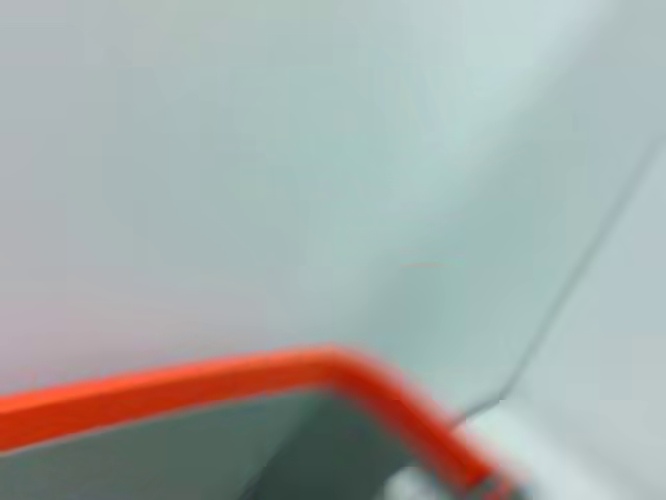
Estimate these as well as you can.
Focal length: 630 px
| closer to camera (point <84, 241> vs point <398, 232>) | point <84, 241> |
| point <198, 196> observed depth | 30.0 centimetres |
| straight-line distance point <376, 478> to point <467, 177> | 21.4 centimetres |
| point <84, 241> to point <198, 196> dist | 5.5 centimetres |
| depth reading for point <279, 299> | 38.3 centimetres |
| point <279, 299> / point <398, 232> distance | 10.1 centimetres |
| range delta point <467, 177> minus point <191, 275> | 12.8 centimetres |
